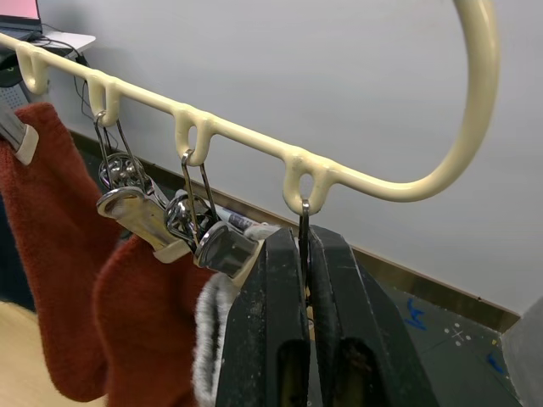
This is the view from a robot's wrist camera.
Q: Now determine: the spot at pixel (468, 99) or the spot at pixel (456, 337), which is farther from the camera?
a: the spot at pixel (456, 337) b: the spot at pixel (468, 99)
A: a
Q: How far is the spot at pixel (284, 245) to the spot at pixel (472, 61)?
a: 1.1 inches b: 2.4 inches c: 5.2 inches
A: b
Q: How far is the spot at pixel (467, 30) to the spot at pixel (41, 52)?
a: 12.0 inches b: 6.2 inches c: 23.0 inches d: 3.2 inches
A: b
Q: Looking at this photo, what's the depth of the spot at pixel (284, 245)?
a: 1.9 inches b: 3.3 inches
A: b
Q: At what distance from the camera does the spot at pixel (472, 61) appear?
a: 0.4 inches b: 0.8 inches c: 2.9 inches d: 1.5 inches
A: c
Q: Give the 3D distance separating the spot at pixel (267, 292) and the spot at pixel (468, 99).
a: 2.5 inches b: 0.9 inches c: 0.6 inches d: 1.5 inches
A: a
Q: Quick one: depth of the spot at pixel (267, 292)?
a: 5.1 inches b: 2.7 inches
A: b
